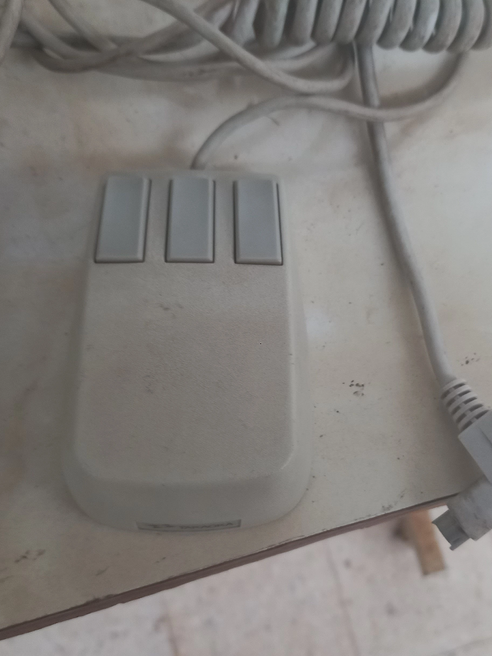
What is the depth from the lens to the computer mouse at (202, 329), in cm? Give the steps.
Edge pixels: (187, 170), (187, 532)
Actual size across the line of sight ≈ 9.4 cm
Size in the image = 532 − 170 = 362 px
Focal length ≈ 780 px
Distance = focal length × actual size ÷ size in the image = 780 × 9.4 ÷ 362 = 20.3 cm
